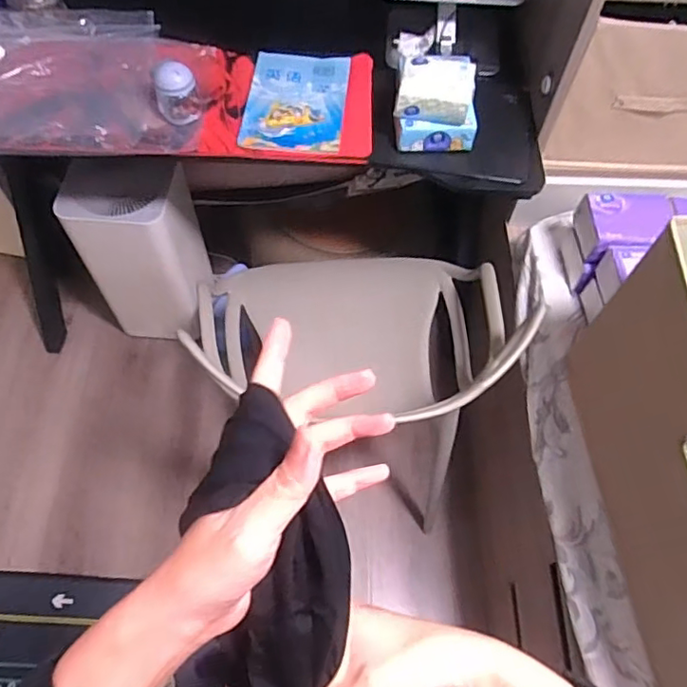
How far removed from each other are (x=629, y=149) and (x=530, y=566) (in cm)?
82.6

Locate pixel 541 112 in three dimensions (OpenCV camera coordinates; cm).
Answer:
(37.6, -43.9, 111.7)

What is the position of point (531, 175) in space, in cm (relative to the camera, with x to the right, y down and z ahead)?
(34.6, -30.9, 108.1)

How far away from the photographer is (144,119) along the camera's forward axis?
3.619ft

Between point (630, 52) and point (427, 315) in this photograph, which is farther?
point (427, 315)

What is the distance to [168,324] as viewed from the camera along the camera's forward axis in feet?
5.367

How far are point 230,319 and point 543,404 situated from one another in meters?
0.630

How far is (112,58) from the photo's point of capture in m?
1.194

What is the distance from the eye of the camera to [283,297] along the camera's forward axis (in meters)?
1.256

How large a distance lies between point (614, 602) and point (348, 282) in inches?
30.46

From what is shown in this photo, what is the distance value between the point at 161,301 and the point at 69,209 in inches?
12.89

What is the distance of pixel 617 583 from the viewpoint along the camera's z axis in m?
0.840

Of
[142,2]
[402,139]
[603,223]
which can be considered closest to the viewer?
[603,223]

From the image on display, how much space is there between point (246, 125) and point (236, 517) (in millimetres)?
980

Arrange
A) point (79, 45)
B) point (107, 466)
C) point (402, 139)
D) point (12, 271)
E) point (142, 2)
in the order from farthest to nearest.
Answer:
point (12, 271), point (107, 466), point (142, 2), point (79, 45), point (402, 139)

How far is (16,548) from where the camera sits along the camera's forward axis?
4.827 ft

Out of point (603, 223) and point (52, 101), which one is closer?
point (603, 223)

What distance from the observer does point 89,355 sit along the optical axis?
1.732 meters

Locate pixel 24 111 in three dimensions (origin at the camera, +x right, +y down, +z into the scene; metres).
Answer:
(-0.603, -0.438, 1.111)

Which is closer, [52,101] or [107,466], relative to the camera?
[52,101]

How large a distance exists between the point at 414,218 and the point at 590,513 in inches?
40.37

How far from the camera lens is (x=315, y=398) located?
13.18 inches

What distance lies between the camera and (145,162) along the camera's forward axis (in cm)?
136.0
